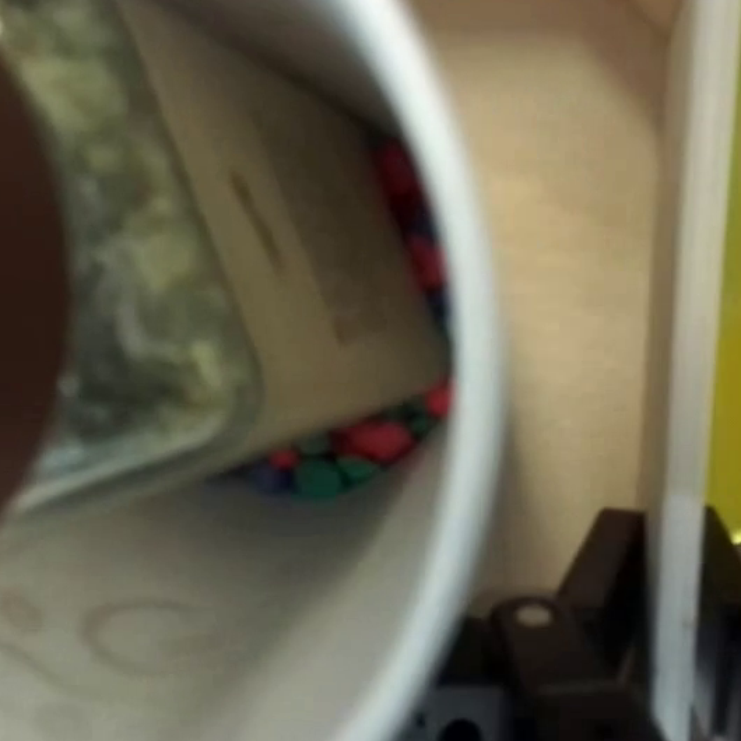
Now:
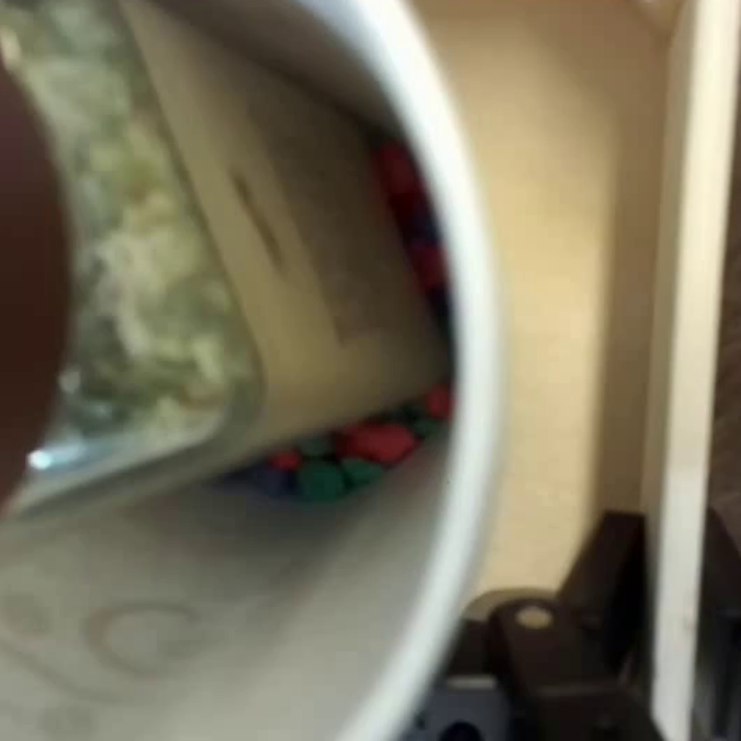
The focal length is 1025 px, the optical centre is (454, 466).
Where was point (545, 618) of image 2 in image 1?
on the gripper
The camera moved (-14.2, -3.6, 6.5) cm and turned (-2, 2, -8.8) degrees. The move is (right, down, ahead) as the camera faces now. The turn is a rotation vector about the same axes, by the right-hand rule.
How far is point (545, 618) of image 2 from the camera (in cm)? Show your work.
Same point in image 1: it moves with the camera, so can't triangulate
Depth by eye ≈ 12.8 cm
